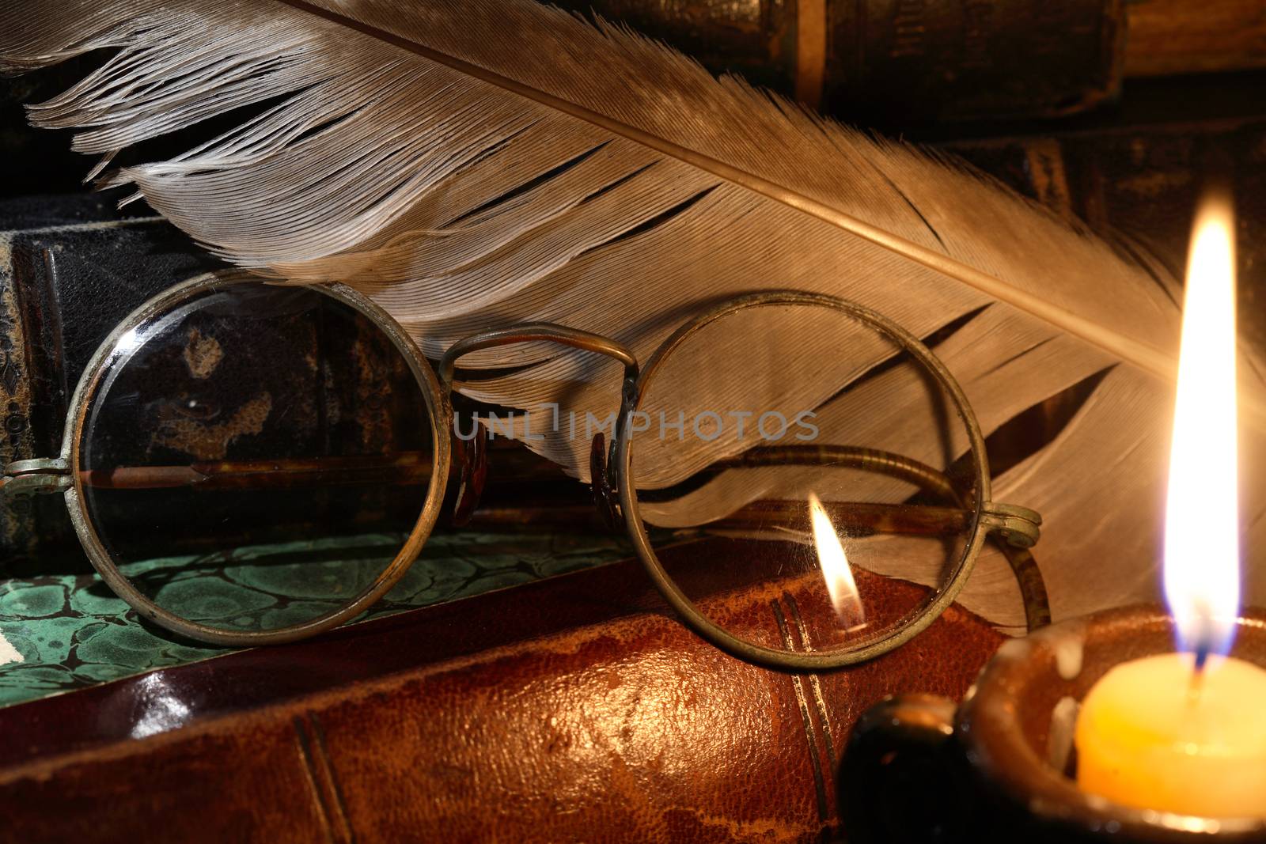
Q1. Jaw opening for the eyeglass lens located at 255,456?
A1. 4.0 centimetres

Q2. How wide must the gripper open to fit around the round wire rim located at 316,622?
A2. 4.1 centimetres

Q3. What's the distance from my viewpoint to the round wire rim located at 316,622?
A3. 15.2 centimetres

